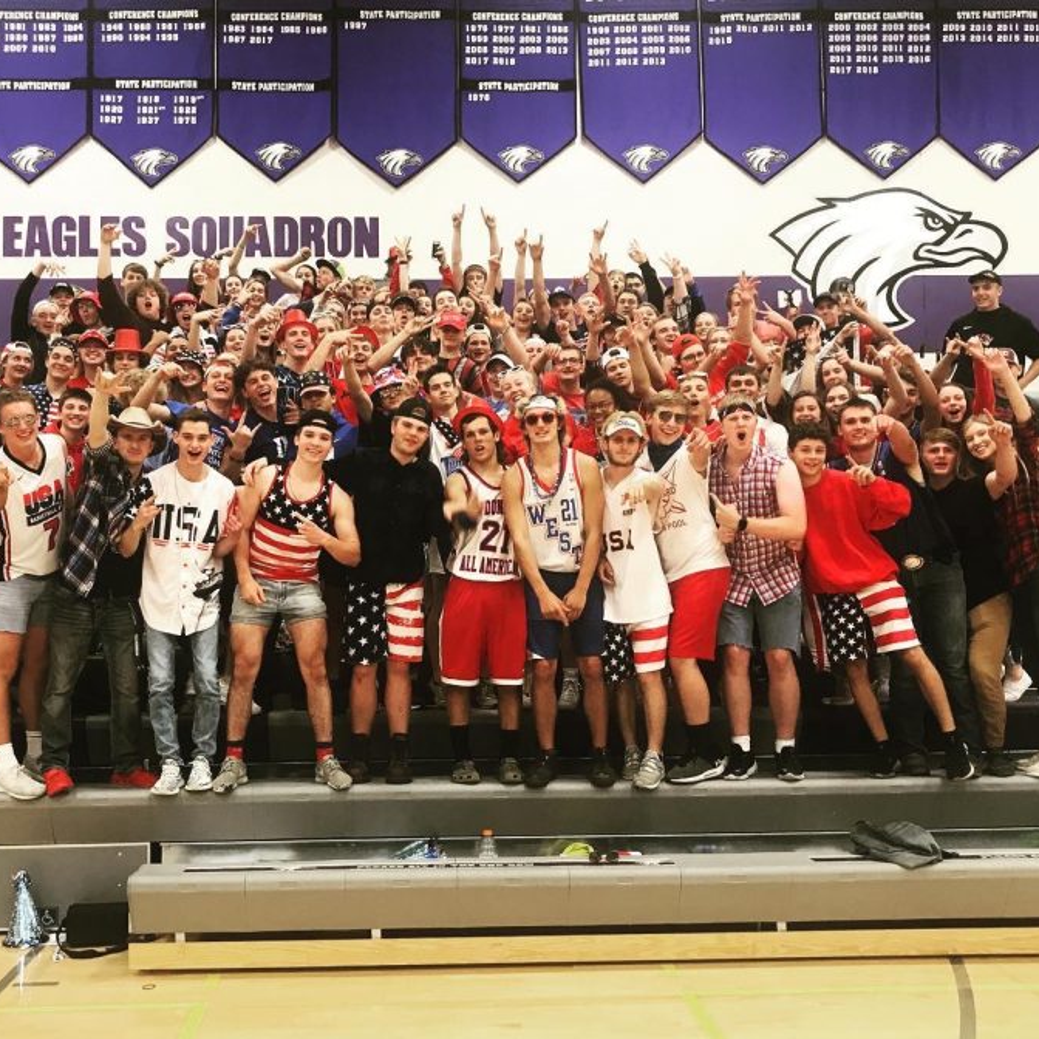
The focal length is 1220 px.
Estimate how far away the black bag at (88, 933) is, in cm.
498.8
